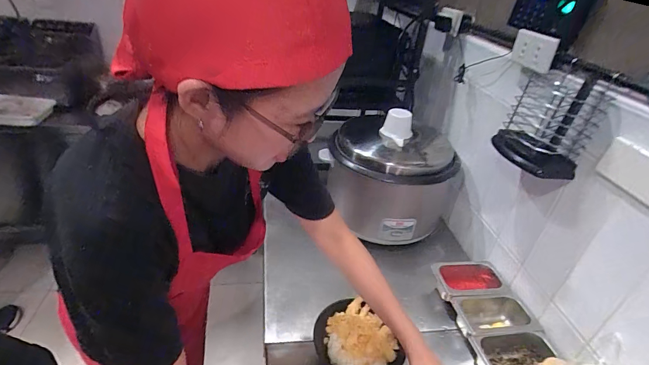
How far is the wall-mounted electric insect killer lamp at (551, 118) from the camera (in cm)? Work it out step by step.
Opposite edges: (580, 71), (528, 173)
Actual size ≈ 22.4 cm
Size in the image = √((580 - 528)² + (173 - 71)²) = 114 px
Focal length ≈ 350 px
Depth = focal length × actual size / size in the image = 350 × 22.4 / 114 = 68.8 cm
